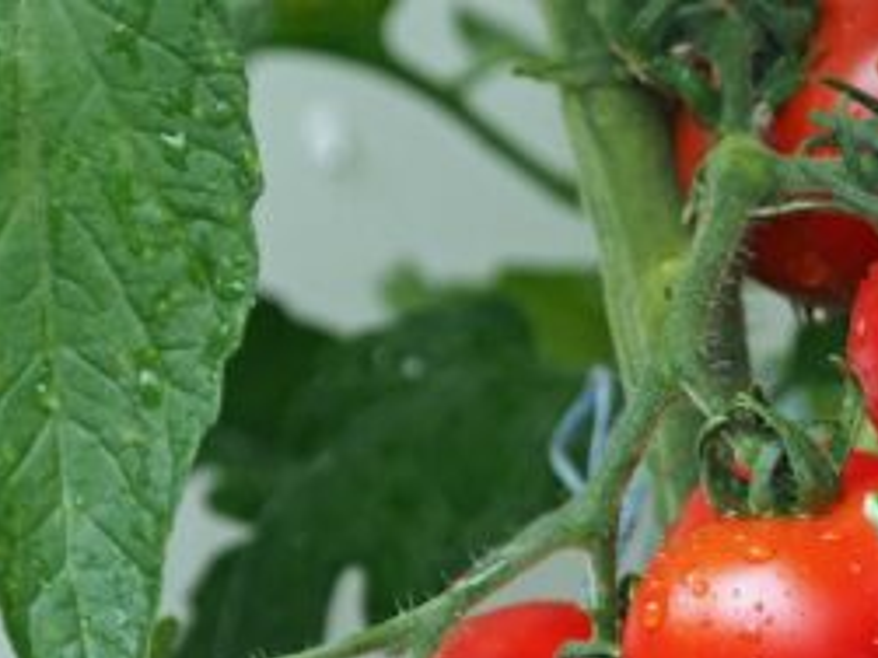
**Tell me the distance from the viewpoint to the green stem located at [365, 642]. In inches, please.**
31.8 in

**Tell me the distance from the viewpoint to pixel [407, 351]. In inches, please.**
46.6 in

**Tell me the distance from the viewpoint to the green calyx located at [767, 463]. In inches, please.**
30.8 in

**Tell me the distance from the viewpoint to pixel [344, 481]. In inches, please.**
44.2 in

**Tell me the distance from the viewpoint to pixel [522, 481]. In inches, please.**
44.0 in

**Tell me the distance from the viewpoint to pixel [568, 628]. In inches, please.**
32.8 in

